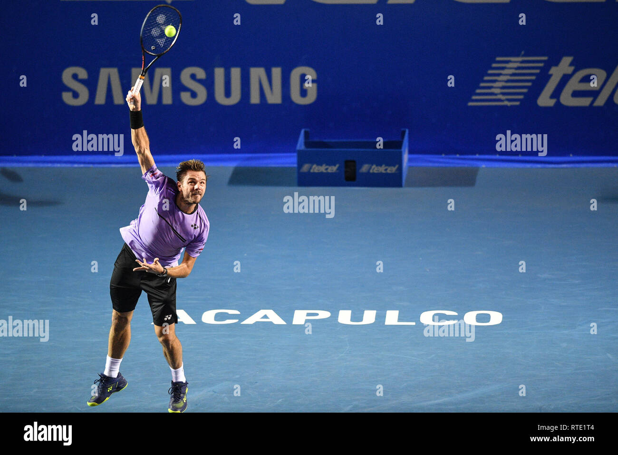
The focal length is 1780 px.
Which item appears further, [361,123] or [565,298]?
[361,123]

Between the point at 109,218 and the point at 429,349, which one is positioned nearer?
the point at 429,349

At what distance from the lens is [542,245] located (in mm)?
19859

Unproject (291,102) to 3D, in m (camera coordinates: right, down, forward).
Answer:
(-0.30, -2.12, 30.05)

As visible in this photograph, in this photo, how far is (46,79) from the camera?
98.5ft

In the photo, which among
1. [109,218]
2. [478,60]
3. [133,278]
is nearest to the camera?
[133,278]

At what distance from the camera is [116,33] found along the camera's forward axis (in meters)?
29.8

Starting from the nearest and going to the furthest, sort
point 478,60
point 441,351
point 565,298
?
point 441,351
point 565,298
point 478,60

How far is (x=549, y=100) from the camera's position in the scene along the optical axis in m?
29.6

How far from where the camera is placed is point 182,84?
30.1 metres

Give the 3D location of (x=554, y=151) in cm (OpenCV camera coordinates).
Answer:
(415, -129, 3003)

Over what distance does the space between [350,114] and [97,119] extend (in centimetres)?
429

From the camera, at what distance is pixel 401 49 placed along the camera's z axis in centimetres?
2969

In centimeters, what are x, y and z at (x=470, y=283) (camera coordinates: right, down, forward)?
(155, 54, 1705)

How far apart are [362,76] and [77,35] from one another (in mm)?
4838

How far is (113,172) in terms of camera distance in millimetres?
28406

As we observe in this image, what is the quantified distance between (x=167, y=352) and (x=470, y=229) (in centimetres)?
1058

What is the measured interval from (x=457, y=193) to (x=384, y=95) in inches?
196

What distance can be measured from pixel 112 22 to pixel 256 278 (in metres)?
13.2

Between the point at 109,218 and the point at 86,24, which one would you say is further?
the point at 86,24

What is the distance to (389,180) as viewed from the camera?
26469 millimetres

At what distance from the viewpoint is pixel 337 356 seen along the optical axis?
1322 centimetres

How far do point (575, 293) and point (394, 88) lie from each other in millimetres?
13917
